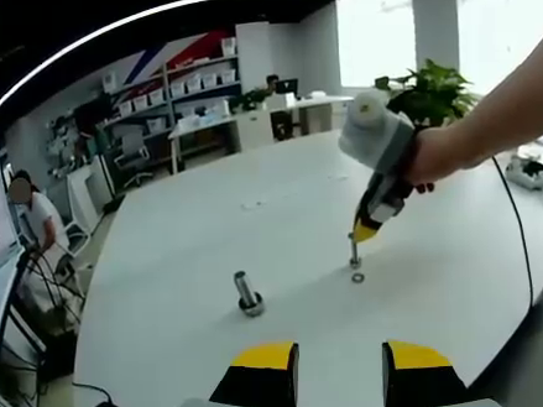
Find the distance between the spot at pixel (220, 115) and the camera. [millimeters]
Approx. 3212 millimeters

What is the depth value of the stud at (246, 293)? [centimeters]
Approx. 34.0 centimeters

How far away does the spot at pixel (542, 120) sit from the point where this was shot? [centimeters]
Approx. 14.0 centimeters

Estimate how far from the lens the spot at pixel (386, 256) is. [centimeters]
Approx. 39.8 centimeters

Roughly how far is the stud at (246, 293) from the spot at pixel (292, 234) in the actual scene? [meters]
Approx. 0.203 meters

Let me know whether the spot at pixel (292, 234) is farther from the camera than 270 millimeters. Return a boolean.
True

